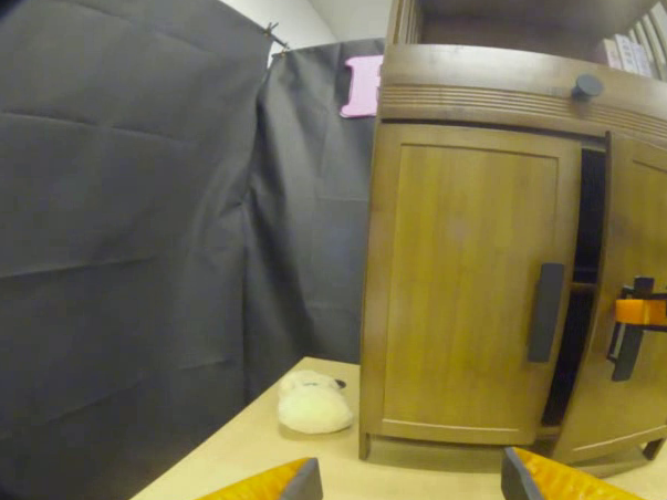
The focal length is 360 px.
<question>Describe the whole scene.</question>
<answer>A wooden cabinet with dark handles stands on a pale tabletop, and its right-hand door is slightly open with an orange-and-black gripper at the handle. A cream plush toy sits to the left of the cabinet. Dark cloth hangs behind the table, and orange-and-dark gripper tips show at the bottom edge.</answer>
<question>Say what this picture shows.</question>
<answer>A small wooden cabinet with one door ajar stands on a pale table beside a cream plush toy, with dark cloth hanging behind.</answer>
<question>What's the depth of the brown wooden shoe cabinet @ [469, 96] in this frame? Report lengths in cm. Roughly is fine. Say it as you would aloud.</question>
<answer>forty-five centimetres</answer>
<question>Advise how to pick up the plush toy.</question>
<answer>Squeeze its soft body gently and lift.</answer>
